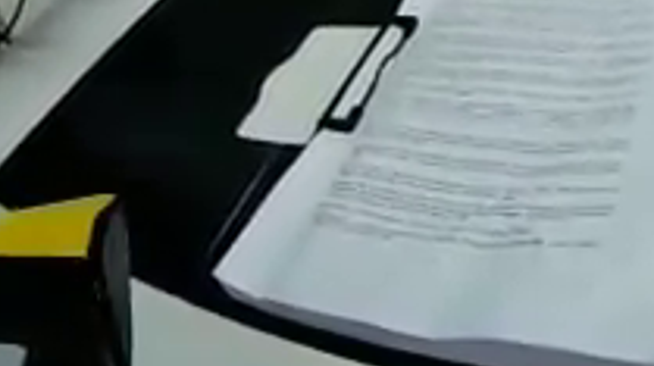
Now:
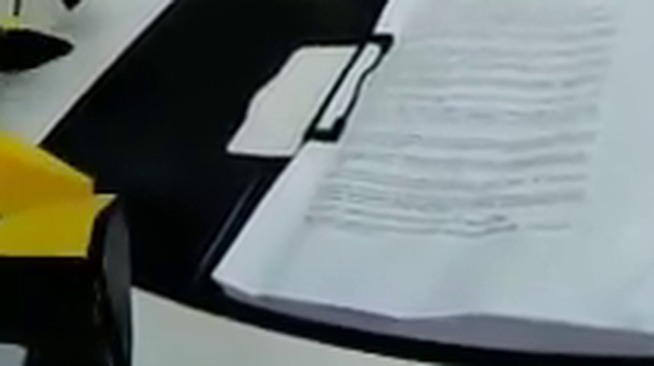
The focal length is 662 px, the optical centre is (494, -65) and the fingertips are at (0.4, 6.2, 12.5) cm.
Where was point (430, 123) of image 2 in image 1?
[451, 118]
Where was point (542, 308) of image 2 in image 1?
[565, 332]
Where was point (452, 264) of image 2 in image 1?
[469, 277]
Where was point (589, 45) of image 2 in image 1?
[624, 40]
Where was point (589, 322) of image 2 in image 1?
[615, 353]
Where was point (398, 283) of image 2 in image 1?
[412, 294]
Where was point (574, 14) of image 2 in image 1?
[609, 4]
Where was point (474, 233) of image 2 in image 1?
[494, 244]
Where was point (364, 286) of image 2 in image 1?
[374, 295]
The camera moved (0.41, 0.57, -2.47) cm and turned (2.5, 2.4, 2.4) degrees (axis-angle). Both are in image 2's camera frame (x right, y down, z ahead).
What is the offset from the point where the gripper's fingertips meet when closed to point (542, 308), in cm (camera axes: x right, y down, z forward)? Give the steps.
Match in image 1: (565, 332)
Lens distortion: too large to triangulate
Depth ≈ 21.4 cm
Right of the camera ≈ 1.8 cm
Down from the camera ≈ 13.6 cm
Offset = (right, down, depth) − fingertips = (1.8, 13.6, 21.4) − (0.4, 6.2, 12.5) = (1.4, 7.4, 8.9) cm
Would the fingertips close on that exact spot? no
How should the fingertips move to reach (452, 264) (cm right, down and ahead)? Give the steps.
Match in image 1: (469, 277)
Lens distortion: large, but it has little effect on this depth
Without the rotation = (469, 277) rotated by (-2.5, -2.4, -2.4) degrees = (456, 317)
Parallax in y = 317 − 264 = 53 px
Pixels from centre = 317 − (-65) = 382 px
Depth = (focal length × move down − pixels from centre × move ahead) / parallax = (662 × 0.57 − 382 × (-2.47)) / 53 = (377.34 − (-943.54)) / 53 = 1320.88 / 53 = 24.9 cm
Right of the camera ≈ -1.8 cm
Down from the camera ≈ 13.6 cm
Offset = (right, down, depth) − fingertips = (-1.8, 13.6, 24.9) − (0.4, 6.2, 12.5) = (-2.2, 7.4, 12.4) cm
Would the fingertips close on that exact spot? no
